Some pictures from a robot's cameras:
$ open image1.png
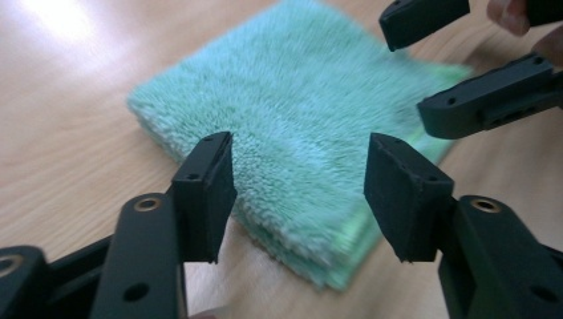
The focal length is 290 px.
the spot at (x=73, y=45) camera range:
7.1 in
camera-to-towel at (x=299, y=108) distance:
5.8 in
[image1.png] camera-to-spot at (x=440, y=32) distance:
8.0 in
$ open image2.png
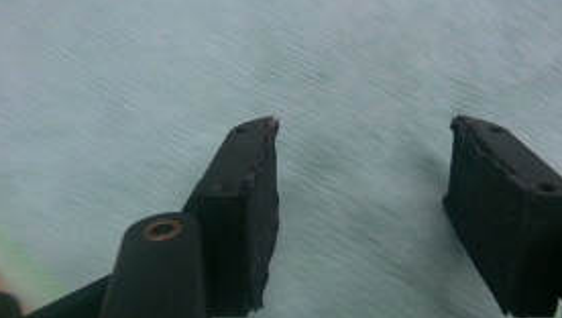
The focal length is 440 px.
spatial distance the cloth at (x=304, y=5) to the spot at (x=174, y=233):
4.1 in
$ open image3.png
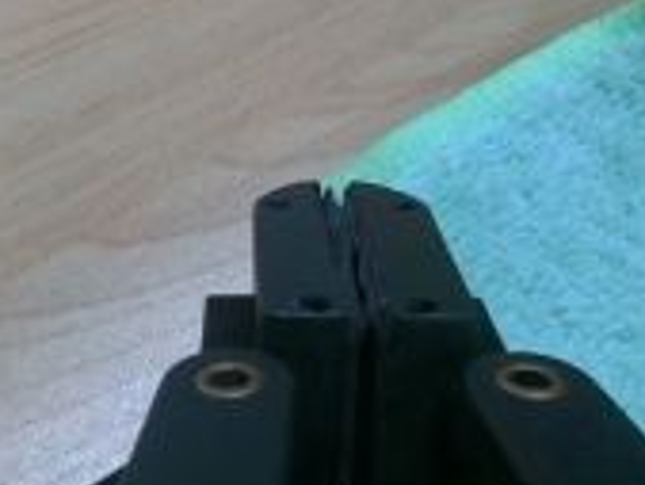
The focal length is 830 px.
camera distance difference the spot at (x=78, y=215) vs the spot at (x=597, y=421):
2.8 in
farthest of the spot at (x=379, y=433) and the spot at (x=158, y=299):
the spot at (x=158, y=299)
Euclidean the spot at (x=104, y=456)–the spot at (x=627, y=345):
3.3 in
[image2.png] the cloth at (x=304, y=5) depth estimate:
5.7 in
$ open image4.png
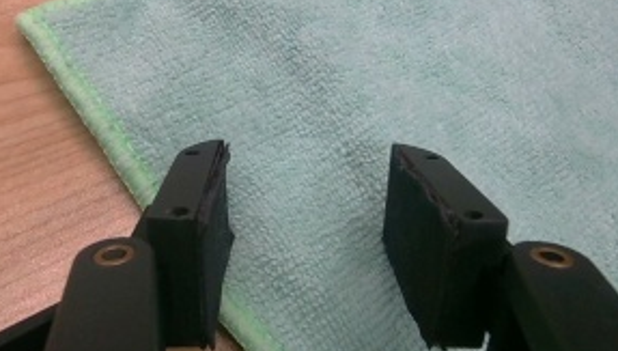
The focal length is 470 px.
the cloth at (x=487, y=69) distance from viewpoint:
5.9 in
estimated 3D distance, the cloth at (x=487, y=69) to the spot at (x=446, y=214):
3.5 in
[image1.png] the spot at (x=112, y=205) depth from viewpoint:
5.1 in
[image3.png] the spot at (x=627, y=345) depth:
5.2 in
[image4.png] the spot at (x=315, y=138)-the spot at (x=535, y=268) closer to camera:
the spot at (x=535, y=268)
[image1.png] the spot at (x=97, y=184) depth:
5.2 in
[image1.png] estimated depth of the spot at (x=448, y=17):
5.7 in
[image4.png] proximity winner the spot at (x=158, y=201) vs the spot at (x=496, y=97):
the spot at (x=158, y=201)
